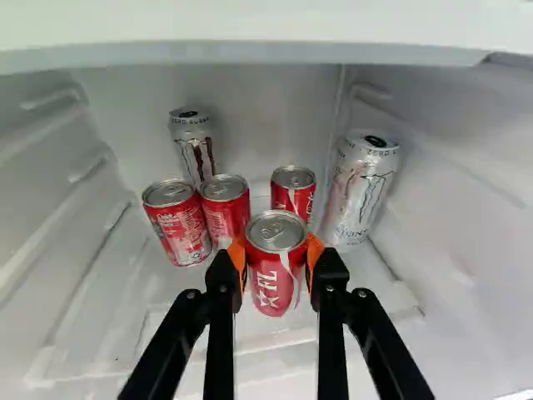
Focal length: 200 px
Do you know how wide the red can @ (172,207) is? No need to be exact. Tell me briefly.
Around 0.05 meters, I'd say.
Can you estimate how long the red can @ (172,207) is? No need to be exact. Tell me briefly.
Around 0.11 meters, longest side.
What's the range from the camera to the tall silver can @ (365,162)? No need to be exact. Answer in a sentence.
It's 0.20 meters away.
